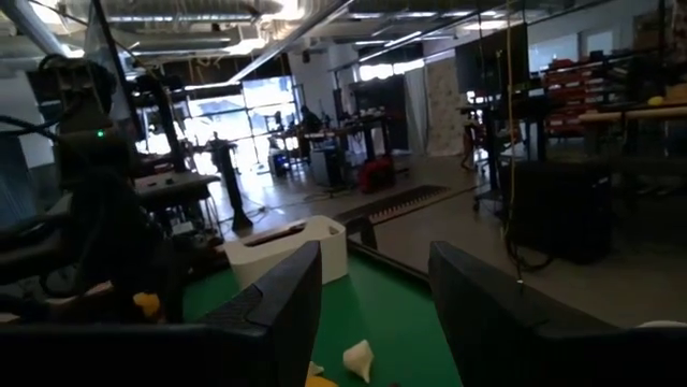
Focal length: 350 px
true distance the spot at pixel (443, 73) to the spot at pixel (368, 81) = 1.04 m
camera depth of the spot at pixel (668, 198) = 2.60 m
measured distance the spot at pixel (493, 61) to the spot at pixel (668, 198) = 1.67 m
deeper object, the spot at pixel (493, 61) vs the spot at pixel (368, 81) = the spot at pixel (368, 81)
lens-to-spot at pixel (24, 254) distance = 0.87 m
lens-to-spot at pixel (400, 358) distance = 0.38 m
additional distance the spot at pixel (443, 73) beyond the spot at pixel (497, 111) = 1.94 m
3D distance between the spot at pixel (497, 111) and the spot at pixel (24, 254) = 2.97 m
